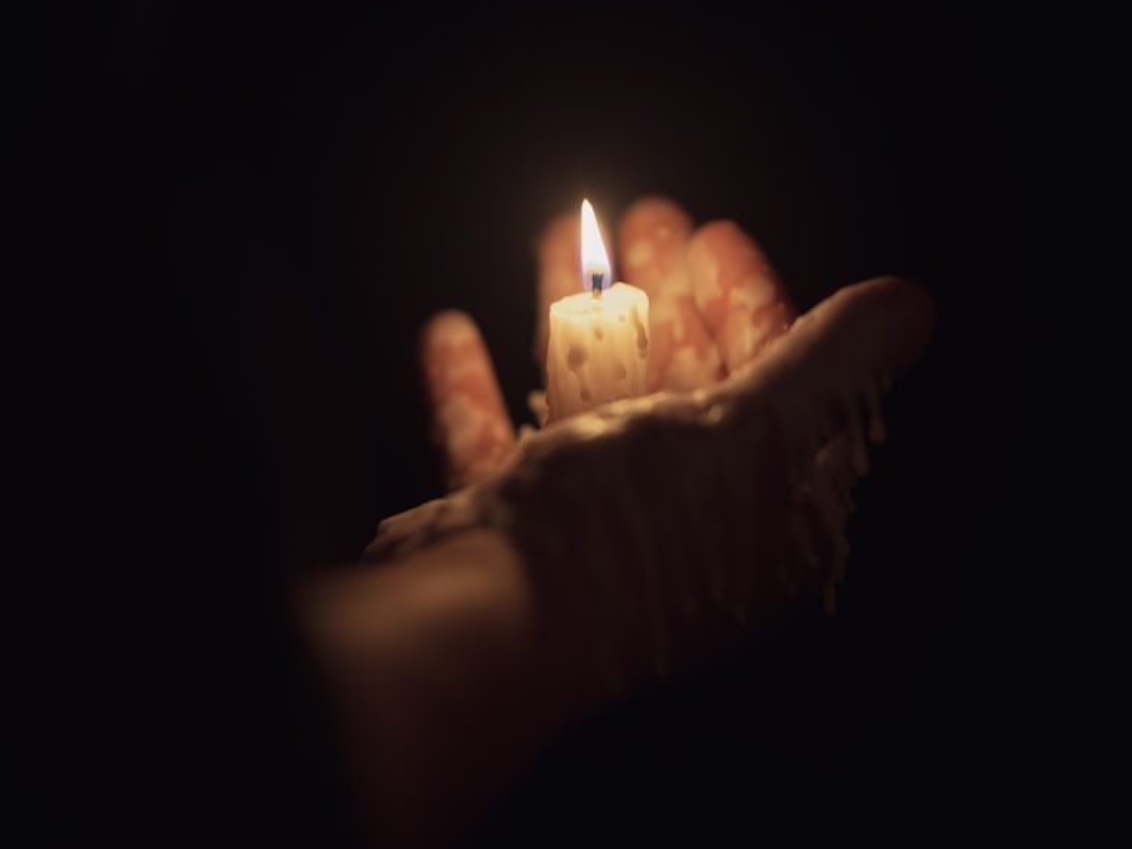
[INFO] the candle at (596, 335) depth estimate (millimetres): 263
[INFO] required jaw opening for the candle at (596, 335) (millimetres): 20
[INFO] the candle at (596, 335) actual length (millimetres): 43
